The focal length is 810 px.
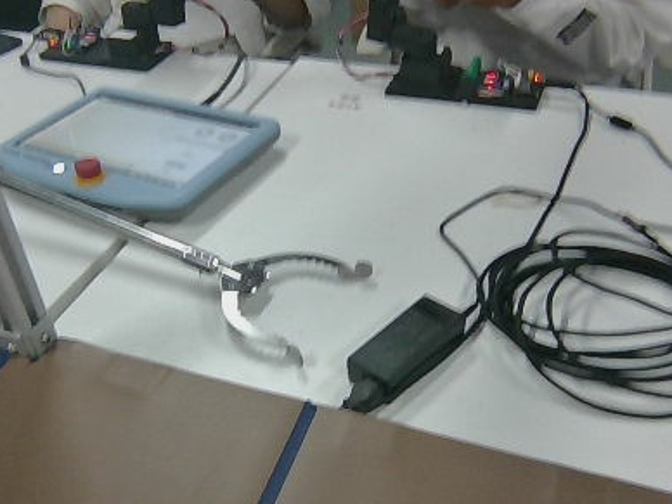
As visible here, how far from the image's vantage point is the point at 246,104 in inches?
42.77

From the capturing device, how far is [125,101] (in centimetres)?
104.5

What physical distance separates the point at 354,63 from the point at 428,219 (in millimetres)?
402

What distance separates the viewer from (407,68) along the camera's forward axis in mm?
1077

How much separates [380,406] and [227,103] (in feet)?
1.928

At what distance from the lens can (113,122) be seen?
100.0cm

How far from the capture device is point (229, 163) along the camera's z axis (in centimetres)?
89.7

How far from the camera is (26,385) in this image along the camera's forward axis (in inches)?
22.80

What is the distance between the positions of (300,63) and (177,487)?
80.6 centimetres

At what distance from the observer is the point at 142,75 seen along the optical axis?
1176mm

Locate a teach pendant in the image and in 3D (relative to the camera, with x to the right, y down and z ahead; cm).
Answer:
(135,148), at (-23.4, -12.2, 94.2)

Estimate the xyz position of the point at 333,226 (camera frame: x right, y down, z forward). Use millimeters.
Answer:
(-3, -27, 850)

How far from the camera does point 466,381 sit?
26.12 inches

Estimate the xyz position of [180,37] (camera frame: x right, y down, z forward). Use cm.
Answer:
(-23.8, -32.9, 124.1)

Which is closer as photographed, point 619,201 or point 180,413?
point 180,413

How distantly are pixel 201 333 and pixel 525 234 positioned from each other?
13.37 inches

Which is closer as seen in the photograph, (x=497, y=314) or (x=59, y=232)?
(x=497, y=314)

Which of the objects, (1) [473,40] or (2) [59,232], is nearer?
(2) [59,232]
